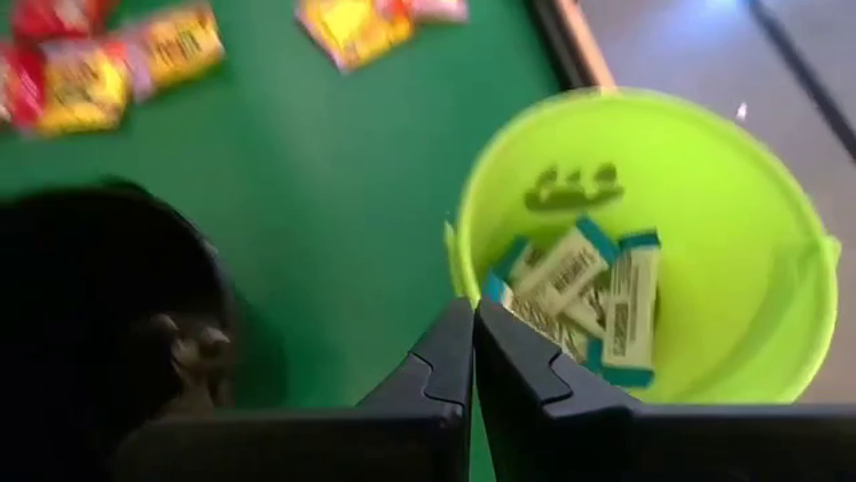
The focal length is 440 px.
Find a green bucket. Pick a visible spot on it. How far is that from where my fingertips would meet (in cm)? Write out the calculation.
Where the fingertips would meet: at (476, 314), depth ≈ 10.9 cm
Green bucket: at (642, 229), depth ≈ 25.8 cm
Ahead = object depth − fingertip depth = 25.8 − 10.9 = 14.9 cm
Right of the fingertips ≈ 11.4 cm
Down from the fingertips ≈ -2.5 cm
Distance = √(ahead² + right² + down²) = √(14.9² + 11.4² + (-2.5)²) = 18.9 cm
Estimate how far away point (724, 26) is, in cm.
150.4
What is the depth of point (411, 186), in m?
0.308
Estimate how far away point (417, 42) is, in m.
0.357
